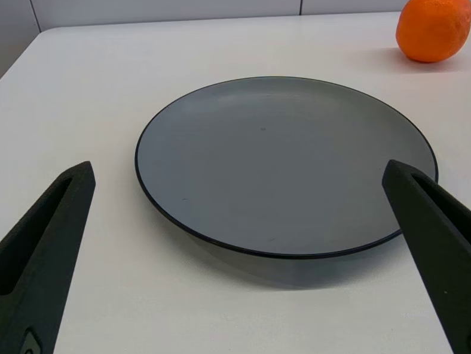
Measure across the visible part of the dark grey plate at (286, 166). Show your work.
Real size ≈ 21.5 cm
Edges: (135, 167), (437, 167)
Size in pixels = 437 − 135 = 302 px
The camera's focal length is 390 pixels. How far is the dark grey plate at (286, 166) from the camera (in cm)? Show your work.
Depth = focal length × real size ÷ size in pixels = 390 × 21.5 ÷ 302 = 27.8 cm
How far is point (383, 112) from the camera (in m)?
0.33
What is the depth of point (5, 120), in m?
0.38
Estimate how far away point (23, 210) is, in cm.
28.4
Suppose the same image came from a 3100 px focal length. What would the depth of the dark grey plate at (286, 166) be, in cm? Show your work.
Depth = focal length × real size ÷ size in pixels = 3100 × 21.5 ÷ 302 = 220.7 cm
